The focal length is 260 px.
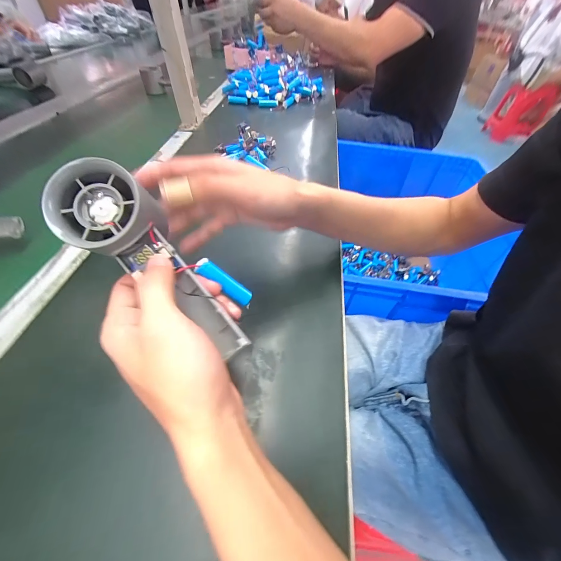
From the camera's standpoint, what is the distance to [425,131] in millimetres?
927

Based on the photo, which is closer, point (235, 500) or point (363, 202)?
point (235, 500)

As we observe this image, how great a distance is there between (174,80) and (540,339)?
0.637 m

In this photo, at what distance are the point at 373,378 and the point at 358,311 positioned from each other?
0.143m

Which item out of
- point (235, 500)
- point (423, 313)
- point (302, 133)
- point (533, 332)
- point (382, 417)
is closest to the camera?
point (235, 500)

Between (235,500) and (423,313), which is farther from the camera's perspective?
(423,313)

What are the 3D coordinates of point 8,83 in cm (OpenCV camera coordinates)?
(-73.2, -53.0, 70.7)

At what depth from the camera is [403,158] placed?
2.571ft

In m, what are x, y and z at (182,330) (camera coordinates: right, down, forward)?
(-0.052, 0.027, 0.139)

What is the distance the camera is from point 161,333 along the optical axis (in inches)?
5.38

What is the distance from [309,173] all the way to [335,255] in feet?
1.554

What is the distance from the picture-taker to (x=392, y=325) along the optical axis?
1.362 feet

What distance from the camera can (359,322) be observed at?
1.392 feet

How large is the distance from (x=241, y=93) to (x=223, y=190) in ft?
2.048

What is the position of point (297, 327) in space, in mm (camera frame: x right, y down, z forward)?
(24, 66, 369)

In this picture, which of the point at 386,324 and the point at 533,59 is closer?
the point at 386,324

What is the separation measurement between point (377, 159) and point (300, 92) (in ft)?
0.946

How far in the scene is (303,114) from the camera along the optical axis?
74.6cm

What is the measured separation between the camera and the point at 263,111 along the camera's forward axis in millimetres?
669

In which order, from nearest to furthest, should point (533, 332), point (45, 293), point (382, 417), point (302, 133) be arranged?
point (533, 332) → point (45, 293) → point (382, 417) → point (302, 133)

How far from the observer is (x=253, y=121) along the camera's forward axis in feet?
2.241

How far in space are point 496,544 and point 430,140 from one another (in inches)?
42.61

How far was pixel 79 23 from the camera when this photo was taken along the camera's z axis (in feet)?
3.515
